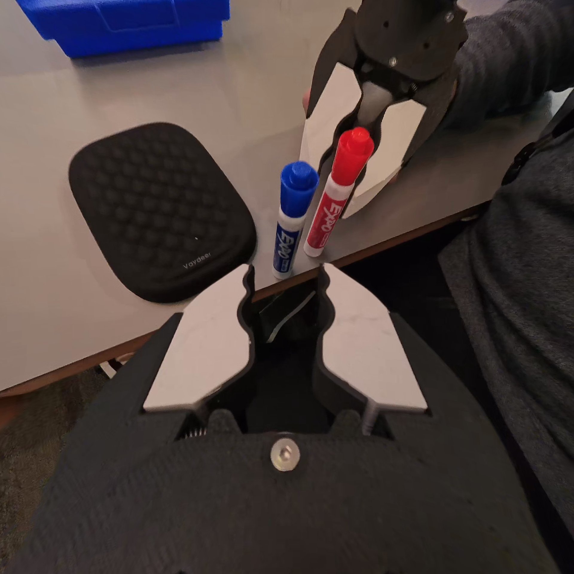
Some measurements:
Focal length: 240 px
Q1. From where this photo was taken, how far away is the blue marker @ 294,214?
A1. about 13.1 centimetres

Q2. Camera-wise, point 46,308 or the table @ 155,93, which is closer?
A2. point 46,308

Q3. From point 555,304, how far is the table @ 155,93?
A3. about 43.3 centimetres

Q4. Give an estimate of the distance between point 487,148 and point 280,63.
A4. about 28.9 centimetres

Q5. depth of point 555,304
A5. about 17.4 centimetres

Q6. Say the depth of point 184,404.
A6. about 6.2 centimetres

